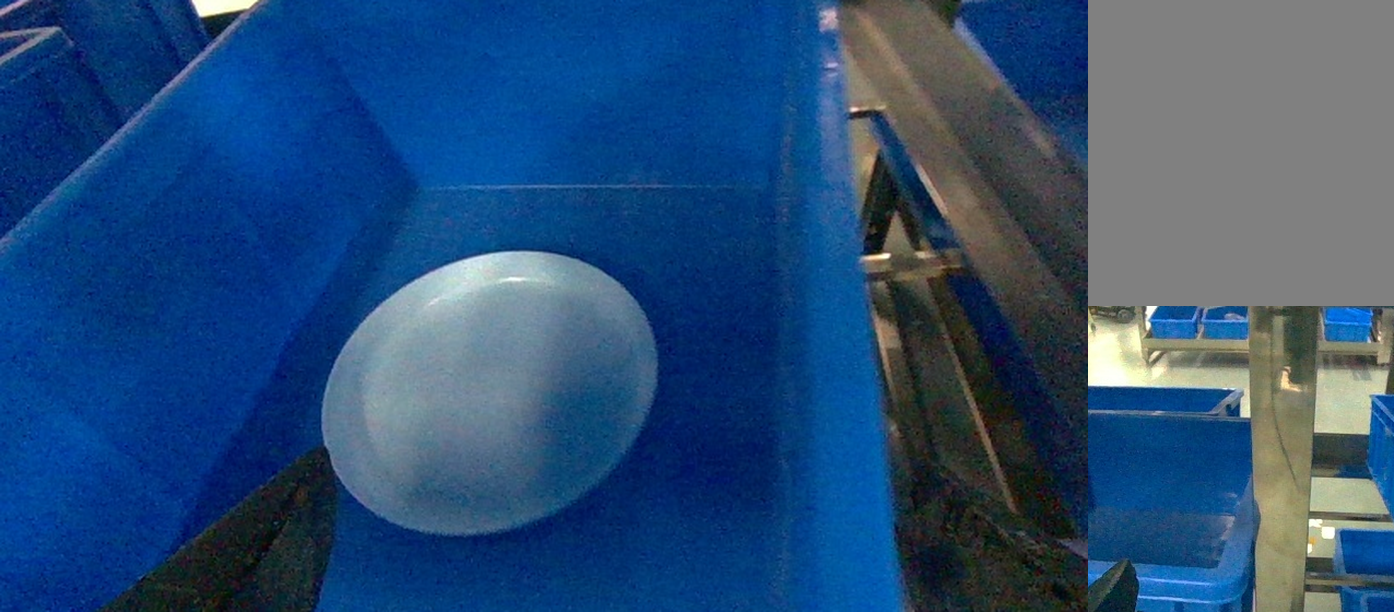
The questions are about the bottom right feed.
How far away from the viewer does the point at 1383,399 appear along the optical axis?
1.049 m

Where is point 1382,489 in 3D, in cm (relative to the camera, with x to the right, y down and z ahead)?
(27.6, 5.8, 84.0)

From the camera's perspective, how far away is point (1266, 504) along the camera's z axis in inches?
11.54

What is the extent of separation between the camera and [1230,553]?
0.975 ft

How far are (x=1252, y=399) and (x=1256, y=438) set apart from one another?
25 mm

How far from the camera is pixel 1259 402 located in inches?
10.29

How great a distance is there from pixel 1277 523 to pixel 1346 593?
2.439 ft

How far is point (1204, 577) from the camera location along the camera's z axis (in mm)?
271

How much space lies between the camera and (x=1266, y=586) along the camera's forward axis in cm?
33.1

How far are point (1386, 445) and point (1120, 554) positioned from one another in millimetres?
509

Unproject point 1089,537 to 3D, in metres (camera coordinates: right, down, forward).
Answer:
(-0.233, 0.122, 0.709)

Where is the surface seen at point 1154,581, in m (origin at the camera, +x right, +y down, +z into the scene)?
(-0.052, 0.074, 0.270)

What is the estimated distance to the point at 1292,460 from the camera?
27.5cm

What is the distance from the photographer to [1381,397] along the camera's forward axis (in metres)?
1.047

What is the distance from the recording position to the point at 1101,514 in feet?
2.551
